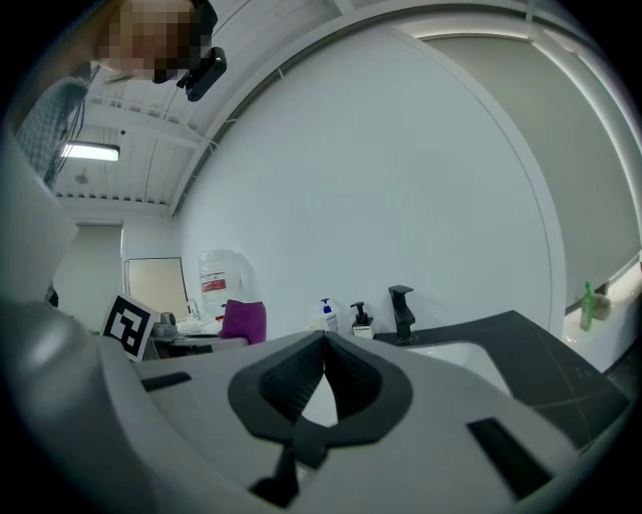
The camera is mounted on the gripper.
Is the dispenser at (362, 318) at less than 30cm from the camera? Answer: No
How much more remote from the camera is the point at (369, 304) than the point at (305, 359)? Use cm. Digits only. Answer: 48.7
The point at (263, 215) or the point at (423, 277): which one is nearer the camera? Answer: point at (423, 277)
